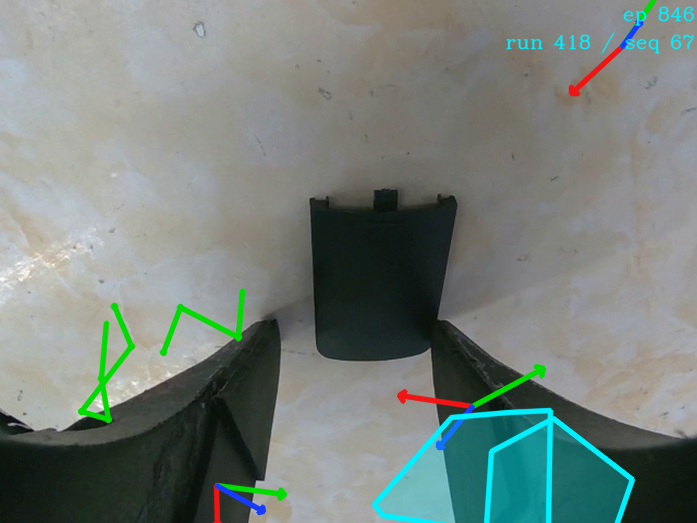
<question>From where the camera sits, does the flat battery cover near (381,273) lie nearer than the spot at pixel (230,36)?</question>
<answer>No</answer>
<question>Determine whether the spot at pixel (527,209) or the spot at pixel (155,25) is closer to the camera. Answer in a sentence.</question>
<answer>From the camera's viewpoint, the closer of the spot at pixel (527,209) and the spot at pixel (155,25) is the spot at pixel (155,25).</answer>
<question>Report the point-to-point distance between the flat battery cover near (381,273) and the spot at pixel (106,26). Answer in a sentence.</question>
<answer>As the crow flies, the flat battery cover near (381,273) to the spot at pixel (106,26) is 3.4 inches.</answer>
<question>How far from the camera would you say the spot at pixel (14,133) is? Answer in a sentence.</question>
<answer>The spot at pixel (14,133) is at a depth of 4.3 inches.</answer>
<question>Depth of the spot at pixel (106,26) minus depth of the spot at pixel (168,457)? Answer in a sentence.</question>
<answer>The spot at pixel (106,26) is more remote from the camera than the spot at pixel (168,457) by 1.2 inches.</answer>
